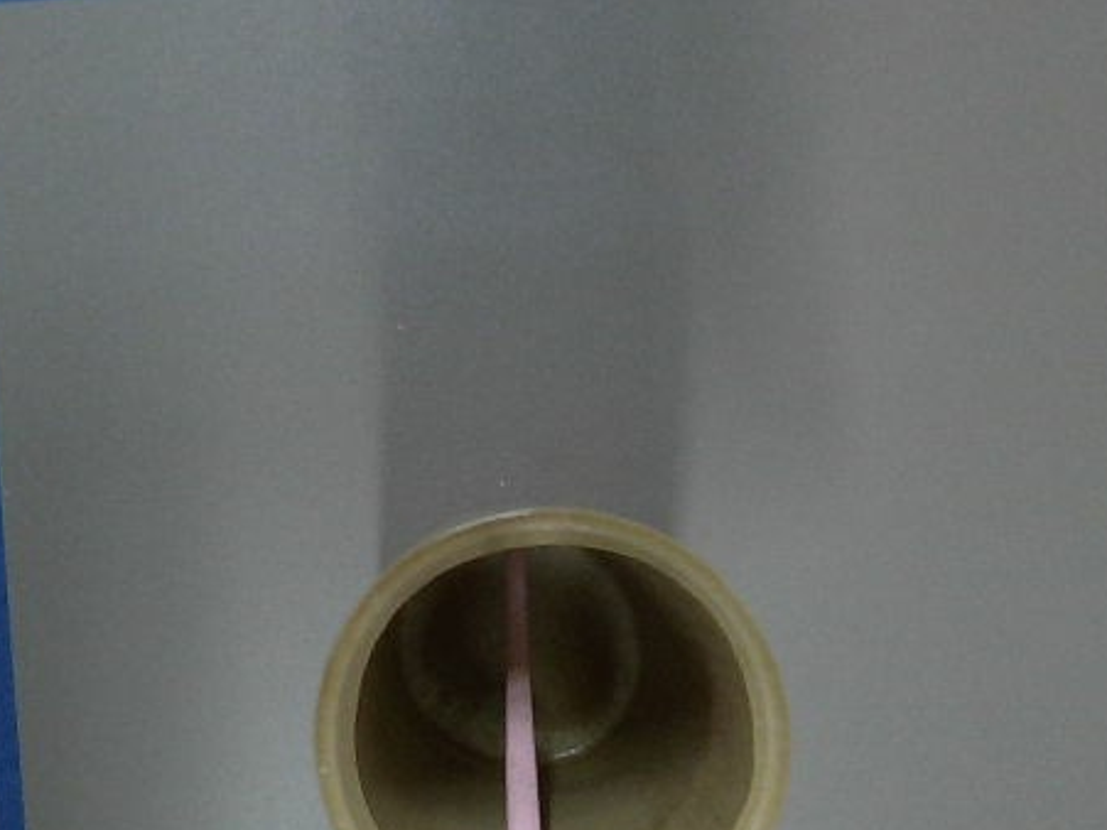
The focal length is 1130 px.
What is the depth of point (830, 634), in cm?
31.7
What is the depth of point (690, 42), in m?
0.31
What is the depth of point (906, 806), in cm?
31.8
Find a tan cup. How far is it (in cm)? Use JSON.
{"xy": [659, 681], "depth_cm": 28.1}
